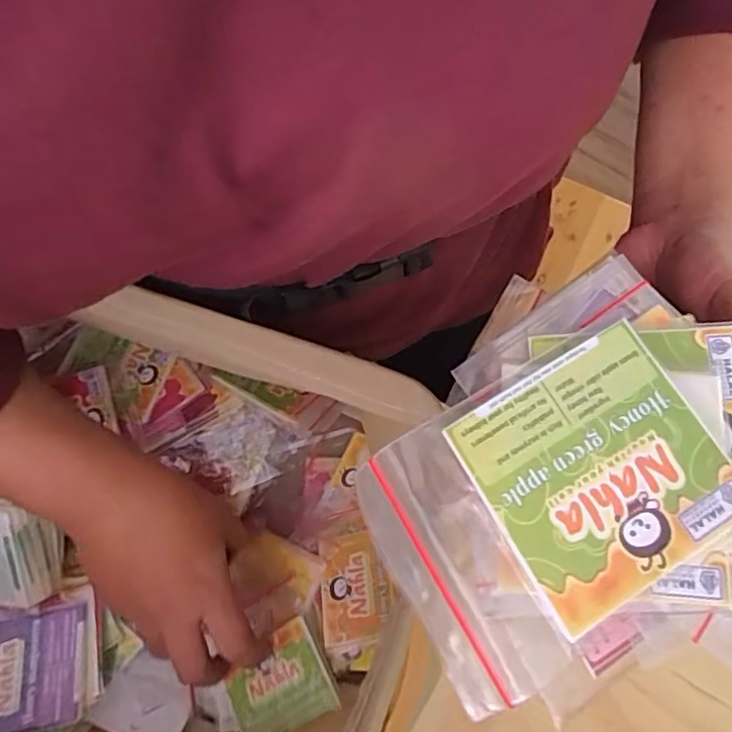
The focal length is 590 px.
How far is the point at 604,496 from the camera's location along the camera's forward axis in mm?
156

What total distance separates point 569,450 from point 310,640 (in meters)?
0.273

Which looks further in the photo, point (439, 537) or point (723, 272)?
point (723, 272)

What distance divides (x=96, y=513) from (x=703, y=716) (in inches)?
15.35

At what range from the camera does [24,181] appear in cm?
16.4

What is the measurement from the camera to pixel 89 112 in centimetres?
15.0

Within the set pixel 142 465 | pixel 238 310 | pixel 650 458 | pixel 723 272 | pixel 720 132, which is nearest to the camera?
pixel 650 458

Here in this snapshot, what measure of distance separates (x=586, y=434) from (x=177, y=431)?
12.10 inches

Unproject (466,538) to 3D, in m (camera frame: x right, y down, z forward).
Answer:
(0.028, 0.046, 0.161)

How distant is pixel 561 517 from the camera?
0.515 ft

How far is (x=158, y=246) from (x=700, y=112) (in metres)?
0.229

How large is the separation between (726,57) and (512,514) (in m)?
0.224

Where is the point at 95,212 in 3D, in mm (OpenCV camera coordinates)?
(-75, -45, 177)

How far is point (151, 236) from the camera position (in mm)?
194

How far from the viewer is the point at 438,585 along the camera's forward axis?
16.0 centimetres

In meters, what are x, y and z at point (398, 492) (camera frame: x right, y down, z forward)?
(0.010, 0.034, 0.168)

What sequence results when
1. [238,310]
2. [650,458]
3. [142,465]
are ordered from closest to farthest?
[650,458], [238,310], [142,465]

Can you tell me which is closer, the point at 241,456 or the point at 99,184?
the point at 99,184

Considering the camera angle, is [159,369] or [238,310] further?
[159,369]

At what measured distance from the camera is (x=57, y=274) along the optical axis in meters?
0.203

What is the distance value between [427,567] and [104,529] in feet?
0.724

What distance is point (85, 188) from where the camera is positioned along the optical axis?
0.553 ft

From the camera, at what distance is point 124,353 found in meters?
0.414
